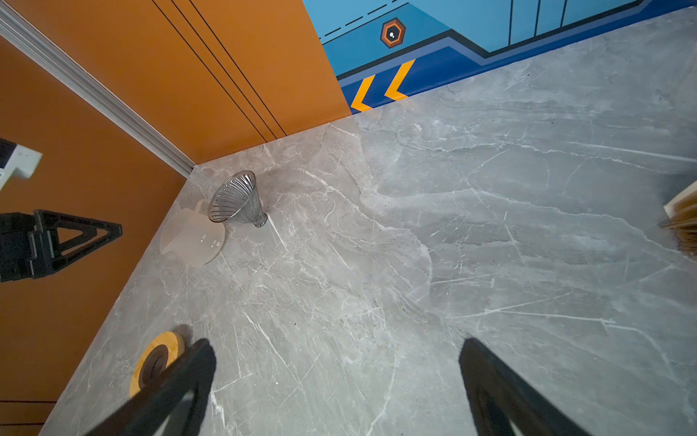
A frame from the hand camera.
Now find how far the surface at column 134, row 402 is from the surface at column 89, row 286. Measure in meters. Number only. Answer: 0.768
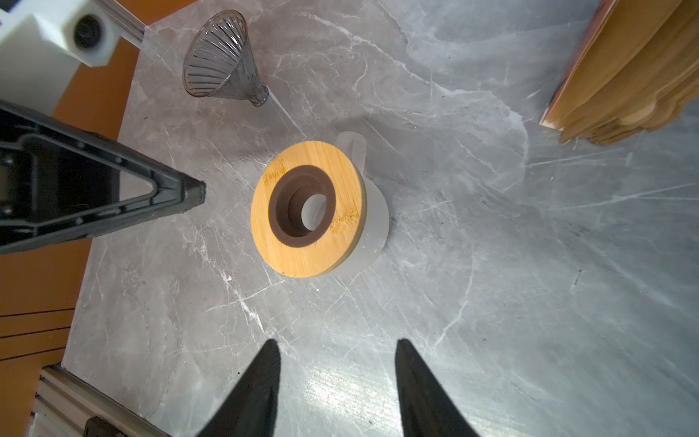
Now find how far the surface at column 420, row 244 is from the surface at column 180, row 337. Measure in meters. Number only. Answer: 0.352
